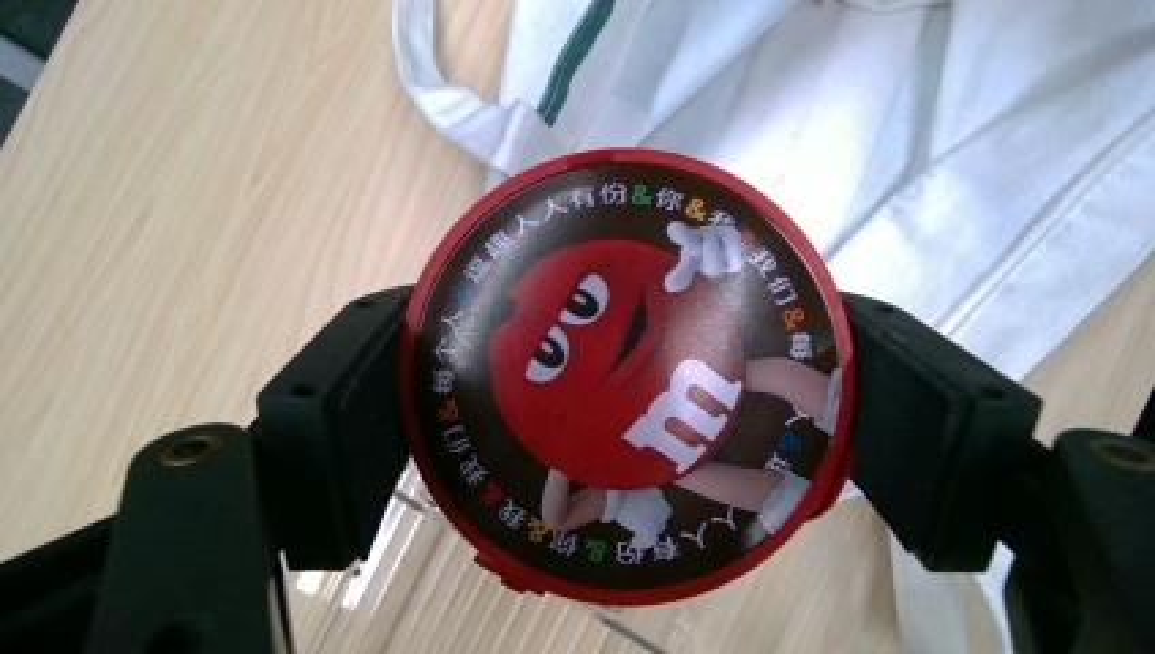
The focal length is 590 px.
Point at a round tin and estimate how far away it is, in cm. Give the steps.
Position in the image: (627, 361)
Edge pixels: (626, 151), (626, 603)
Size in the image = 603 − 151 = 452 px
True size ≈ 5.8 cm
Distance = focal length × true size ÷ size in the image = 590 × 5.8 ÷ 452 = 7.6 cm
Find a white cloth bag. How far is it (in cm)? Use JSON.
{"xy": [935, 123], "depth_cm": 25.6}
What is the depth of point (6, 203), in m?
0.354
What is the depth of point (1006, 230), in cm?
23.2
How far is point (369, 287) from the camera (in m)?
0.308
